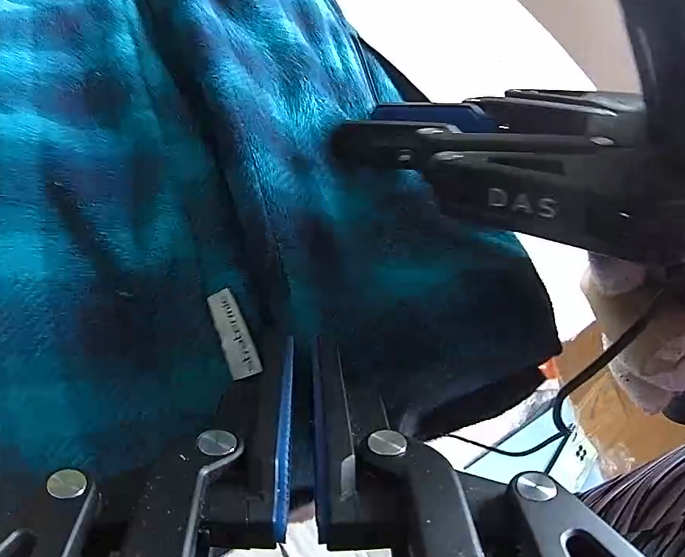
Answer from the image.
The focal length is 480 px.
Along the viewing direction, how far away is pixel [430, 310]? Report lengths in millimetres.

176 millimetres

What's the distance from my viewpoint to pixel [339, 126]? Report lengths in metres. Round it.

0.20 metres

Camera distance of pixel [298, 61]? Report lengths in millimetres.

214 millimetres

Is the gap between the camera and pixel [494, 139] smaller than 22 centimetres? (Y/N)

Y

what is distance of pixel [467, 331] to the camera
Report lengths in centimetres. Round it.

18 centimetres

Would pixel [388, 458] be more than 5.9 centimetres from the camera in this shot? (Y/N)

Y

